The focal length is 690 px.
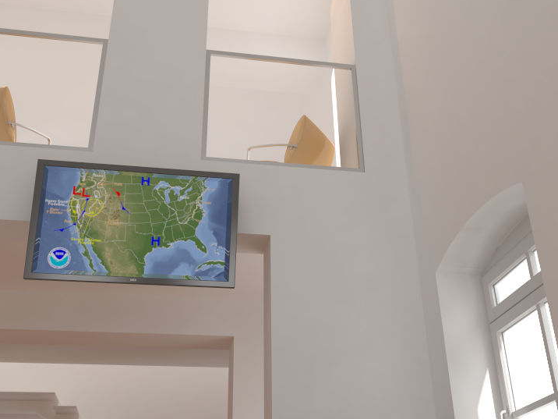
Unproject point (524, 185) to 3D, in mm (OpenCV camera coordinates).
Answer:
(1317, -129, 3664)

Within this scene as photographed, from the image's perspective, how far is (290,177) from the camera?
5364 millimetres

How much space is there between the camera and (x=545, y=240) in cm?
343

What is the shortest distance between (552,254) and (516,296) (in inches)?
41.0

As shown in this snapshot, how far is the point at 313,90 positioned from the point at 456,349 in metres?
2.47

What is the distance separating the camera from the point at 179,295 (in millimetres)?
7294

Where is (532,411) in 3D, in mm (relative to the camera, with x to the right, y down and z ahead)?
(1519, 1208, 4137)

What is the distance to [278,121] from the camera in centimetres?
562

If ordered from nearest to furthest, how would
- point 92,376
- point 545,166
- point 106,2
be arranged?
point 545,166 < point 106,2 < point 92,376

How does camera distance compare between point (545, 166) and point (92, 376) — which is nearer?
point (545, 166)

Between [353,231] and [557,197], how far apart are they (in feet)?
6.78

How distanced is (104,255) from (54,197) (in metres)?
0.53

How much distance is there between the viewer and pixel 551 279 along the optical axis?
336 cm

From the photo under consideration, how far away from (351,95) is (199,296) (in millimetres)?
2787

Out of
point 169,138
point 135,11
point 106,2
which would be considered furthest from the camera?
point 106,2

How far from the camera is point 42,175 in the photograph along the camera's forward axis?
4749 millimetres

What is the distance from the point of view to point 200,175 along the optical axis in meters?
4.93

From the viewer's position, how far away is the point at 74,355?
917 cm

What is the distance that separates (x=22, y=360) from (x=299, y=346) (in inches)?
231

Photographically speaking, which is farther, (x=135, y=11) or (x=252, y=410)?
(x=252, y=410)

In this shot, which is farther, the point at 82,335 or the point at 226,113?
the point at 82,335

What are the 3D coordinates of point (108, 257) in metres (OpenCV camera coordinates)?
(-1.15, 0.32, 4.71)

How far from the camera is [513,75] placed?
386cm
